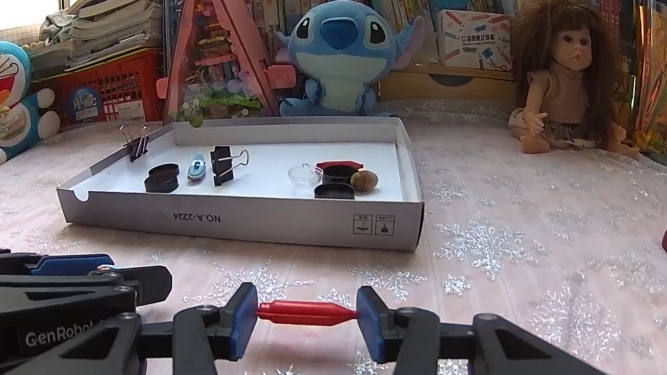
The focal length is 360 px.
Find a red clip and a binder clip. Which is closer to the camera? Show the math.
Red clip: at (295, 313), depth: about 14.1 cm
Binder clip: at (222, 157), depth: about 33.0 cm
Depths: 14.1 < 33.0
Closer to the camera: red clip
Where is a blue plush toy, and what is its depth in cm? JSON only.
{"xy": [341, 45], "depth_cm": 43.4}
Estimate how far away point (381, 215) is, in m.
0.223
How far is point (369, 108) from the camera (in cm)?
47.0
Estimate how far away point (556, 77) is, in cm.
40.6
